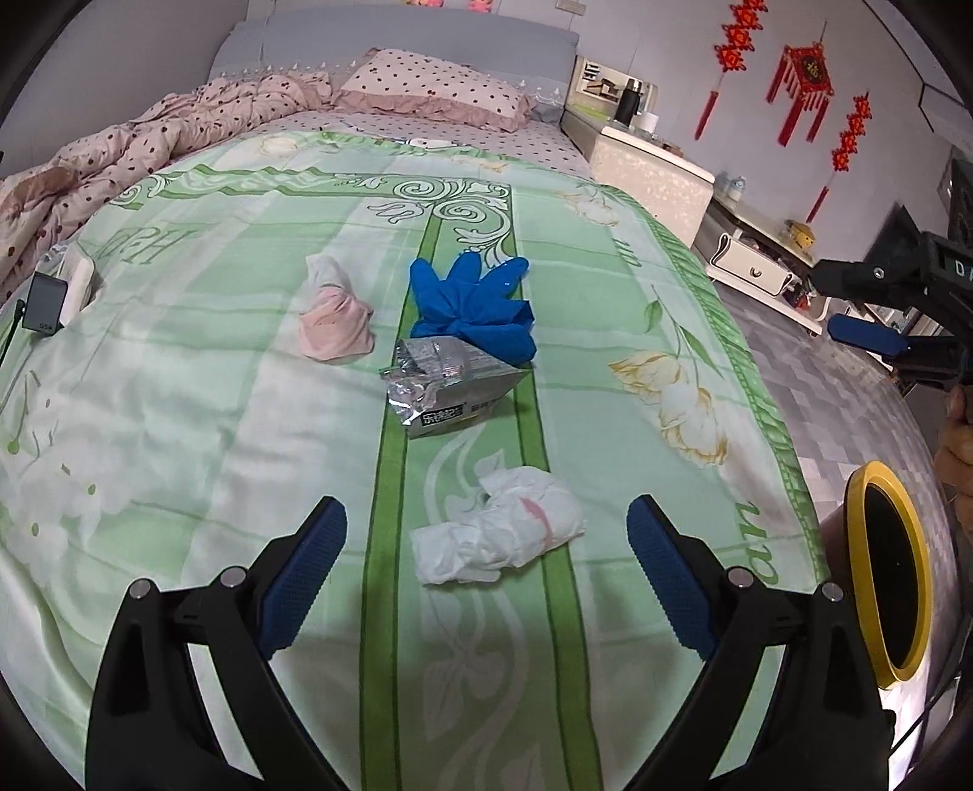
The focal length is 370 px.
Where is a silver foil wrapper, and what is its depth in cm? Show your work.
Location: (447, 387)
Edges: (387, 393), (508, 365)
Span in the image = √((508 - 387)² + (393 - 365)²) = 124 px
Real span ≈ 7.6 cm
Distance from the camera = focal length · real span / span in the image = 370 · 7.6 / 124 = 22.7 cm
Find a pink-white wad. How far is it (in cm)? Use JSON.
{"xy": [332, 317], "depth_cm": 21.9}
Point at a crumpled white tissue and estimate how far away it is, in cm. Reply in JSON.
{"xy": [499, 533], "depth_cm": 15.3}
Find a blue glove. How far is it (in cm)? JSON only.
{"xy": [472, 308], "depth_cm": 26.6}
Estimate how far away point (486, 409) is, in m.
0.227
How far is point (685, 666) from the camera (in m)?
0.134
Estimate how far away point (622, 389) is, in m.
0.266
